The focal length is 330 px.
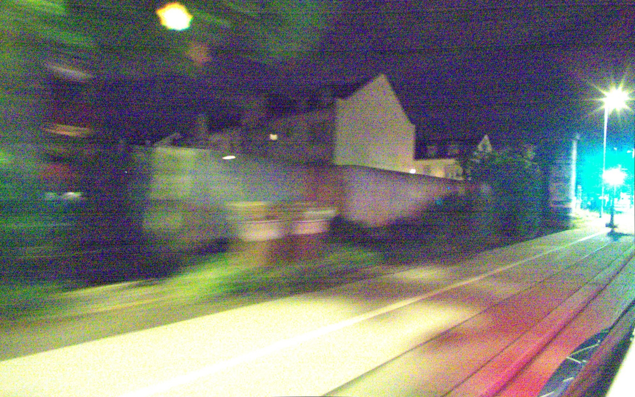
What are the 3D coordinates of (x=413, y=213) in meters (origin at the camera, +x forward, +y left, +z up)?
(8.83, -2.70, -0.49)

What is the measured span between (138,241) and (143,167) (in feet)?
4.68

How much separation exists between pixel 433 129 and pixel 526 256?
53.0 meters

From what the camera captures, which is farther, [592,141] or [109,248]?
[592,141]

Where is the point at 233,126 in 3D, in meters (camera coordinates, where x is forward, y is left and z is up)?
(31.10, 7.58, 6.25)

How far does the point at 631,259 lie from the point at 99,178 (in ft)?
39.9

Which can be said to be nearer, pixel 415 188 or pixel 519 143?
pixel 415 188

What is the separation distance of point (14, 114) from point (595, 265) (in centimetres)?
1674

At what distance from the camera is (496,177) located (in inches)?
432

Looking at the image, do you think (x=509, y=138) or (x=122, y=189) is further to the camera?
(x=509, y=138)

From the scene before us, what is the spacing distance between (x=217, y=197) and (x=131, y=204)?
2.53 meters

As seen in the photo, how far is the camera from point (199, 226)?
5376 millimetres

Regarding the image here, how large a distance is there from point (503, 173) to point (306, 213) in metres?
9.03

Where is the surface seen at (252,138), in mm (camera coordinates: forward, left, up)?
(28617, 5274, 4703)

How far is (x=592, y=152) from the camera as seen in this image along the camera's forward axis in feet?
103

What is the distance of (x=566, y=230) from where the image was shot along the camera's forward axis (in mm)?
13341

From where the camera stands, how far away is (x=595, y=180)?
105ft

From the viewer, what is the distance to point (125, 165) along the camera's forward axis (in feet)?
23.0

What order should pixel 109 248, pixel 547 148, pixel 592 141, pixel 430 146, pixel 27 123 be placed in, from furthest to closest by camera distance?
pixel 430 146
pixel 592 141
pixel 547 148
pixel 27 123
pixel 109 248

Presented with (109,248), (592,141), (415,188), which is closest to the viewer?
(109,248)

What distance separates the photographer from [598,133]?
1366 inches

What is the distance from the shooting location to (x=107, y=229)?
670 cm

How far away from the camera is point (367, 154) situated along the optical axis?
2419 cm
